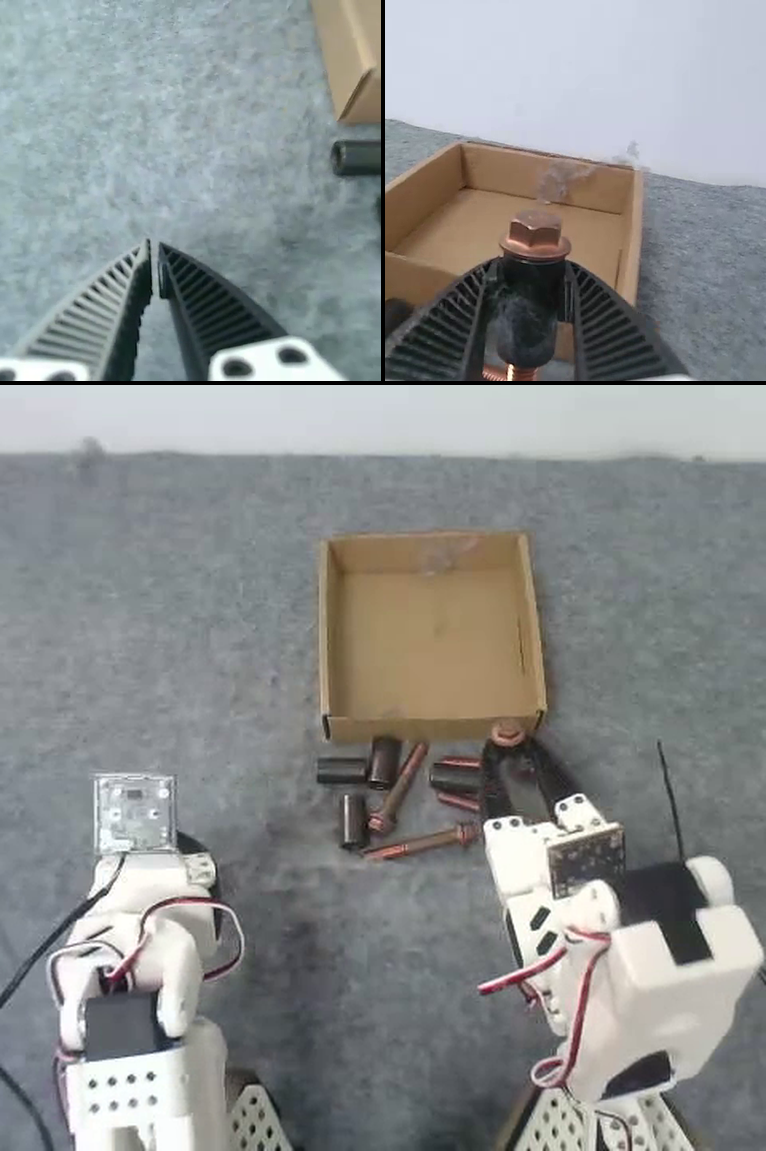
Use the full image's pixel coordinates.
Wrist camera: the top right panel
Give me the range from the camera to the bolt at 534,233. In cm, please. roughly 11.3 centimetres
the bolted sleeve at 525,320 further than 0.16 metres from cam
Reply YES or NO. NO
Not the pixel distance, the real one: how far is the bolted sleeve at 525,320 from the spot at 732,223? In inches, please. roughly 11.3 inches
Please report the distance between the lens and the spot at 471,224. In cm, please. roughly 31.5 centimetres
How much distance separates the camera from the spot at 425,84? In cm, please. roughly 49.2 centimetres
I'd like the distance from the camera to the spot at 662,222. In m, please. roughly 0.347 metres
